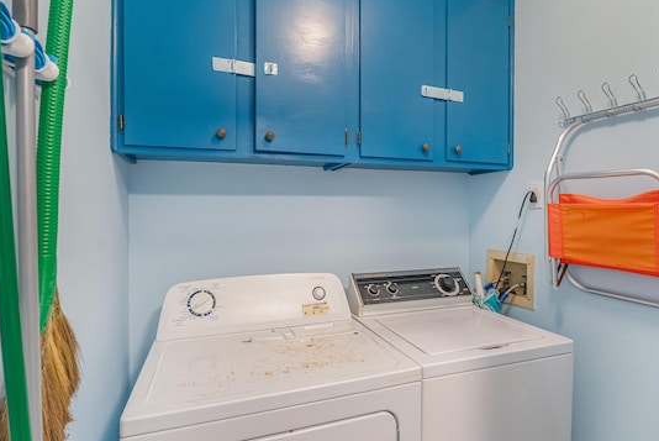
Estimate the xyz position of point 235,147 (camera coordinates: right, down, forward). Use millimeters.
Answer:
(-388, -299, 1379)

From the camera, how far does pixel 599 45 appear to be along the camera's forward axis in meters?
1.46

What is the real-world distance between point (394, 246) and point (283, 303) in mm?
813

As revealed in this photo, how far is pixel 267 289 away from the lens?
1502 mm

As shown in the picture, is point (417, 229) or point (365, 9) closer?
point (365, 9)

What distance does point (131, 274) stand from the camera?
5.04 ft

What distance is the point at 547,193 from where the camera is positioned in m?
1.55

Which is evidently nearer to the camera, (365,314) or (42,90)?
(42,90)

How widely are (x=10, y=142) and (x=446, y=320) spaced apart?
1612 mm

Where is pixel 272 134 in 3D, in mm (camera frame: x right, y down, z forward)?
(-239, -359, 1400)

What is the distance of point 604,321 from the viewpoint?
1.45 m

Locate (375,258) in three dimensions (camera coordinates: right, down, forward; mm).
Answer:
(270, 224, 1976)

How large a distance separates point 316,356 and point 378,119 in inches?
42.3

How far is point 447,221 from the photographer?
214cm

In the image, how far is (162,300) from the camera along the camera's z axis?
1594mm

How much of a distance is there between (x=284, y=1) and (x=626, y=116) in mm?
1463

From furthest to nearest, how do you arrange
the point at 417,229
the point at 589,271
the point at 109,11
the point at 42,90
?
the point at 417,229 > the point at 589,271 > the point at 109,11 > the point at 42,90

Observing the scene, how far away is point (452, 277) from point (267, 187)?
1.13 m

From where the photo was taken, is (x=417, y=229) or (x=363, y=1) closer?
(x=363, y=1)

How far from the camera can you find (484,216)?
2.07 metres

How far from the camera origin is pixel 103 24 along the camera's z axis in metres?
1.15

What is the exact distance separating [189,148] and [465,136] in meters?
1.35

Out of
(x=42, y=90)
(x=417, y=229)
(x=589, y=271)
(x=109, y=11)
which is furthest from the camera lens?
(x=417, y=229)
